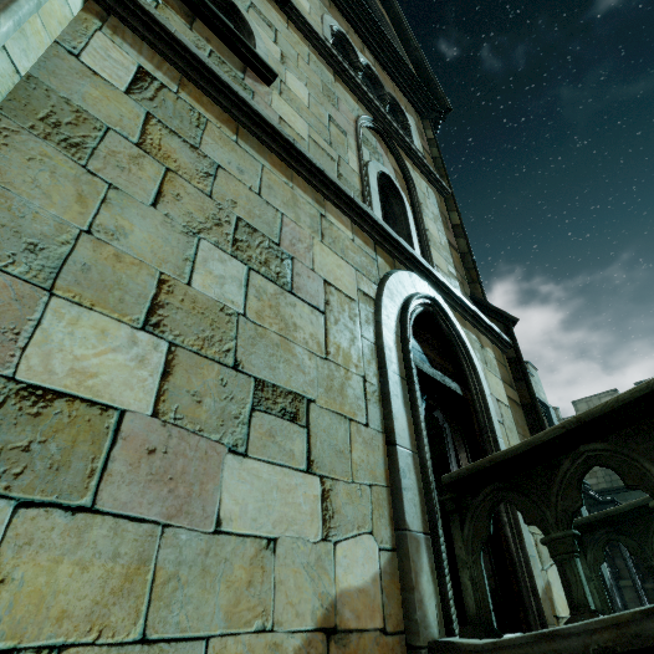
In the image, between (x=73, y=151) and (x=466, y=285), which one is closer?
(x=73, y=151)

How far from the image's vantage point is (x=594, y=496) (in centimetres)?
1299

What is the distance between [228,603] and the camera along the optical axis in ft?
6.01

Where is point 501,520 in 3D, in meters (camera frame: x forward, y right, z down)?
(4.30, 1.93, 2.15)

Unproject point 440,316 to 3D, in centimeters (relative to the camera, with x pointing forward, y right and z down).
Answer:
(552, 157, -13)

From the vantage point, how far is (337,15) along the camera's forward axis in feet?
32.5

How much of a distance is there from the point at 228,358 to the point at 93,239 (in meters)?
0.99

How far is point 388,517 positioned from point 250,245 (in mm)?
2368

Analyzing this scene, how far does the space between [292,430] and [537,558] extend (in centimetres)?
391

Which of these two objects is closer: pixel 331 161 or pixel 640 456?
pixel 640 456

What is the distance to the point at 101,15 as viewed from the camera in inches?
122

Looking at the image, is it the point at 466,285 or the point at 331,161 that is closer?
the point at 331,161

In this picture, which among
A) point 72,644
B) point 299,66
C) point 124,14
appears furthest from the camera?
point 299,66

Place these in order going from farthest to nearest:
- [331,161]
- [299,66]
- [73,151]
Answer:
1. [299,66]
2. [331,161]
3. [73,151]

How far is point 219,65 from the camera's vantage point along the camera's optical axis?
457 cm

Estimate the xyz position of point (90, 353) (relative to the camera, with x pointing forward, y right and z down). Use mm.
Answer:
(1900, -1142, 134)

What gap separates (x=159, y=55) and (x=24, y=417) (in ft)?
10.5

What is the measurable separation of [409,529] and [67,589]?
90.6 inches

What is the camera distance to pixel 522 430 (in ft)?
20.3

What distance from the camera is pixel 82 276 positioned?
2.05 m

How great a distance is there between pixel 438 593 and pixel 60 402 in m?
2.86

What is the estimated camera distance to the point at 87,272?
6.82ft

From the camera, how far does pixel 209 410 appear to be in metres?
2.24
